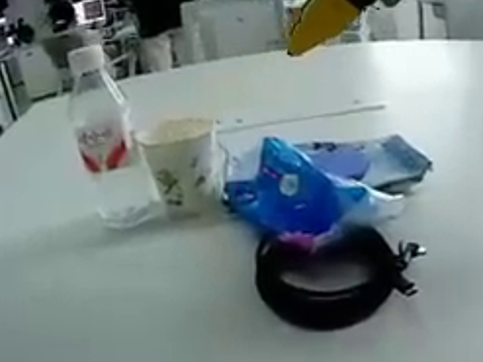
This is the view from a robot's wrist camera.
(1) Find the true width of the paper cup.
Solution: That'd be about 2.7 in.
(2) distance camera the white table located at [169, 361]
Solution: Close to 10.1 in.
(3) Range to the blue tissue pack?
Solution: 13.7 in.
(4) I'd like the distance from the camera to the paper cup.
Solution: Maybe 14.4 in.
(5) Of the two, the black coil and the bottle, which one is farther back?
Solution: My answer is the bottle.
